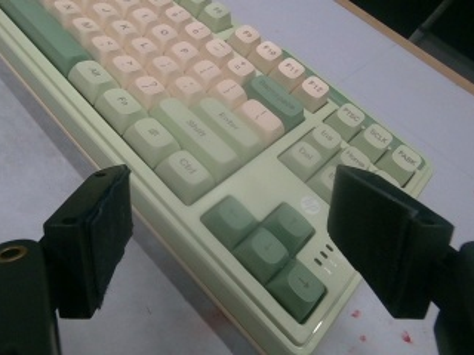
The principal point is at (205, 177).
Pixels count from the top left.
What are the coordinates, in cm, of the Ctrl key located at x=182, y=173 in a camera-centered frame with axes x forward, y left, z up? (14.0, 1.0, 0.1)
